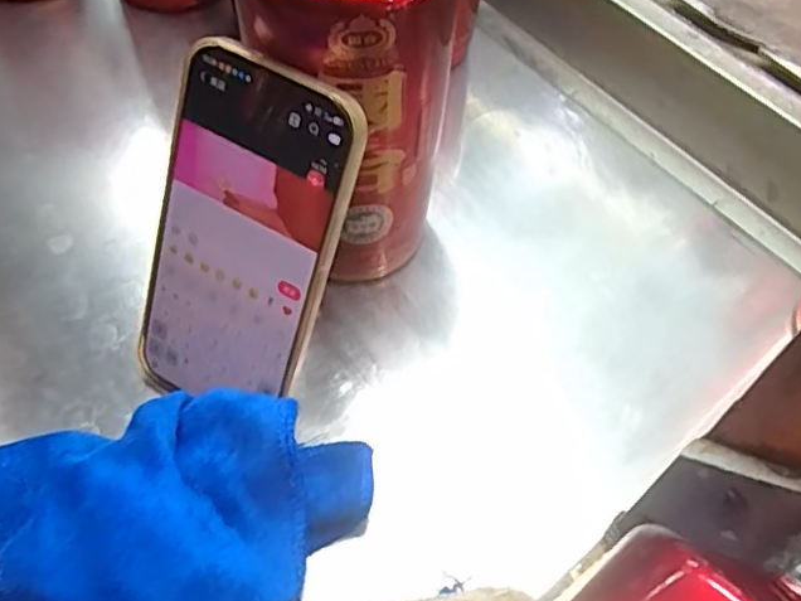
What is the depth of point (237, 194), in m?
0.297
